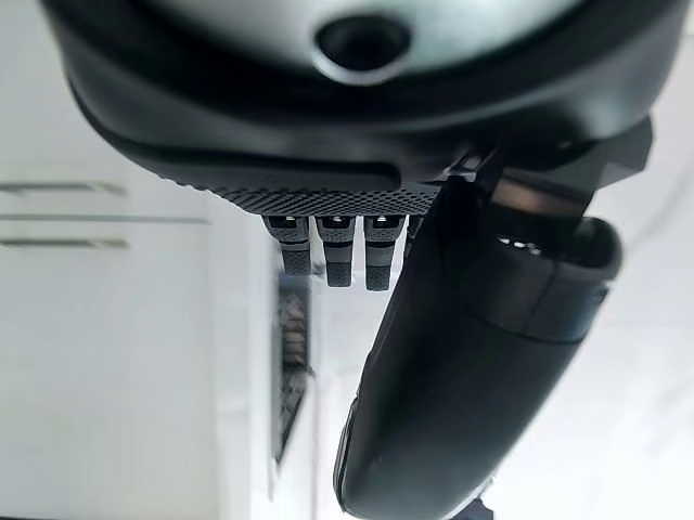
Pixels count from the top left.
Of the spot at pixel (273, 23) and the spot at pixel (410, 388), the more distant from the viewpoint is the spot at pixel (410, 388).
The distance between the lens and the spot at pixel (300, 73) is five centimetres.
In this photo, of the spot at pixel (629, 17) and the spot at pixel (409, 368), the more distant one is the spot at pixel (409, 368).
The actual distance between the spot at pixel (410, 388) and the spot at pixel (300, 73) is close to six centimetres.
